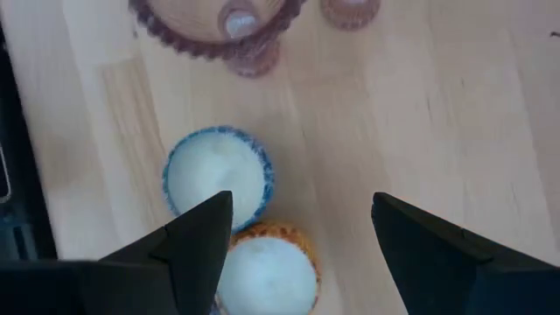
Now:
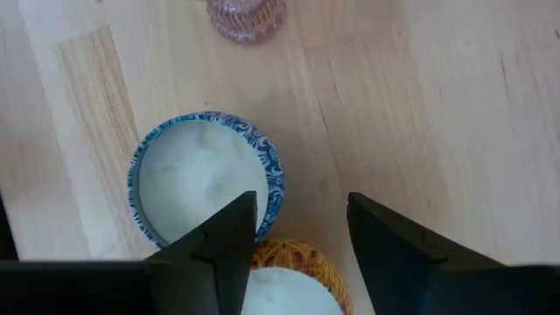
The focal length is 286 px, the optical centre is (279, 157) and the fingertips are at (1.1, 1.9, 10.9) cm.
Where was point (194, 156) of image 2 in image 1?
[212, 158]
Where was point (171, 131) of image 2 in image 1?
[196, 140]
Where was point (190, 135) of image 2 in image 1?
[208, 143]
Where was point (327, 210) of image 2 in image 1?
[305, 200]
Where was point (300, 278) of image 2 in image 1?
[284, 244]
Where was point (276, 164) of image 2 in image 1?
[269, 166]
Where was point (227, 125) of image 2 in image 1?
[236, 137]
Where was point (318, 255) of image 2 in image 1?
[298, 230]
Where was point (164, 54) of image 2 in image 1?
[185, 81]
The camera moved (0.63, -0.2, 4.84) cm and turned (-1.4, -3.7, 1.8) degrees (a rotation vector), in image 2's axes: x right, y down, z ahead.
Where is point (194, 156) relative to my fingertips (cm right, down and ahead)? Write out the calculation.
In image 1: (212, 158)
Lens distortion: small
Corrected for the turn = (212, 158) rotated by (1.4, 3.7, -1.8) degrees = (231, 153)
Disparity in x = 231 − 194 = 37 px
Pixels from centre = 231 − 279 = -48 px
Depth = (focal length × move right − pixels from centre × move ahead) ÷ disparity = (286 × 0.63 − (-48) × 4.84) ÷ 37 = (180.18 − (-232.32)) ÷ 37 = 412.5 ÷ 37 = 11.1 cm
Right of the camera = (x − centre x) × depth ÷ focal length = (194 − 279) × 11.1 ÷ 286 = -3.3 cm
Down from the camera = (y − centre y) × depth ÷ focal length = (156 − 157) × 11.1 ÷ 286 = 0.0 cm
Offset = (right, down, depth) − fingertips = (-3.3, 0.0, 11.1) − (1.1, 1.9, 10.9) = (-4.4, -1.9, 0.2) cm
Would the fingertips close on that exact spot? maybe
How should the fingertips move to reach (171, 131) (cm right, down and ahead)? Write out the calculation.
In image 1: (196, 140)
Lens distortion: small
Corrected for the turn = (196, 140) rotated by (1.4, 3.7, -1.8) degrees = (215, 136)
Disparity in x = 215 − 171 = 44 px
Pixels from centre = 215 − 279 = -64 px
Depth = (focal length × move right − pixels from centre × move ahead) ÷ disparity = (286 × 0.63 − (-64) × 4.84) ÷ 44 = (180.18 − (-309.76)) ÷ 44 = 489.94 ÷ 44 = 11.1 cm
Right of the camera = (x − centre x) × depth ÷ focal length = (171 − 279) × 11.1 ÷ 286 = -4.2 cm
Down from the camera = (y − centre y) × depth ÷ focal length = (131 − 157) × 11.1 ÷ 286 = -1.0 cm
Offset = (right, down, depth) − fingertips = (-4.2, -1.0, 11.1) − (1.1, 1.9, 10.9) = (-5.3, -2.9, 0.2) cm
Would the fingertips close on that exact spot? no
